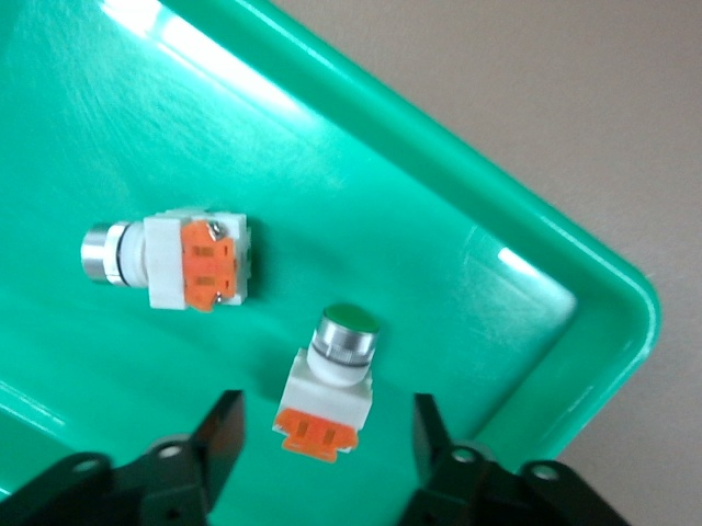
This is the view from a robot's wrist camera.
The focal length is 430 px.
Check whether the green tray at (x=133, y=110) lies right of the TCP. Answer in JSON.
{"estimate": false}
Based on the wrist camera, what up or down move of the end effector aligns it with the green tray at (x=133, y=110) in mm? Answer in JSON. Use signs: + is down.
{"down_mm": -127}
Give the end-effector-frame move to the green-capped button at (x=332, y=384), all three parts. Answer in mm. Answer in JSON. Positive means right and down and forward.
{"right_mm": 1, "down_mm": -12, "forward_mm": 16}
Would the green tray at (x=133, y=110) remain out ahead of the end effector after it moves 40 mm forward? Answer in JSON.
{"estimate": false}
